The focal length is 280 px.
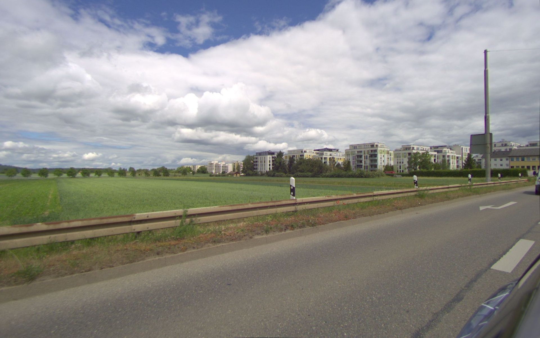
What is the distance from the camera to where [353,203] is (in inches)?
348

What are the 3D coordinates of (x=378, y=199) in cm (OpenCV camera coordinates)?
(389, 112, 973)

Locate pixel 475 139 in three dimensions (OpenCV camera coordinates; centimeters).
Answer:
(1656, -202, 2211)

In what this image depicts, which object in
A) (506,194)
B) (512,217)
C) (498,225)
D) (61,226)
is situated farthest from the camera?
(506,194)

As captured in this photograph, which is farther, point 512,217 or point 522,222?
point 512,217

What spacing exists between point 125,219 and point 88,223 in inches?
54.1

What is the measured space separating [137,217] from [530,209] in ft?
51.6

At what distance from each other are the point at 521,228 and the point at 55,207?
26.5 meters

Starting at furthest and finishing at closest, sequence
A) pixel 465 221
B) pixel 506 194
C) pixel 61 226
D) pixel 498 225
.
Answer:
pixel 506 194, pixel 61 226, pixel 465 221, pixel 498 225

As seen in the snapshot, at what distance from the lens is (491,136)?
20.9 metres

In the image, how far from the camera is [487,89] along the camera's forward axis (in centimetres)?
2105

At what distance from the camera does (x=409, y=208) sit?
31.8ft

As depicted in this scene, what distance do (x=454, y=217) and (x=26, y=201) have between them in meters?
31.6

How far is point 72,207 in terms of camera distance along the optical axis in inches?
684

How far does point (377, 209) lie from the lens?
8.50m

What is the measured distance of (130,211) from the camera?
13.7 m

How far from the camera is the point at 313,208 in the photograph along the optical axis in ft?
26.2

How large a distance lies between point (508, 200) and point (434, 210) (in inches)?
245

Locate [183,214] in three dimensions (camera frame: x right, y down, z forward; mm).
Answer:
(-3856, 2189, 13001)

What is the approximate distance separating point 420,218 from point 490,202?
6.96 metres

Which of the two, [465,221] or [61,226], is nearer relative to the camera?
[465,221]

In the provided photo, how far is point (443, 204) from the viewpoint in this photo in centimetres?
1161

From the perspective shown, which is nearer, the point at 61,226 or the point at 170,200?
the point at 61,226
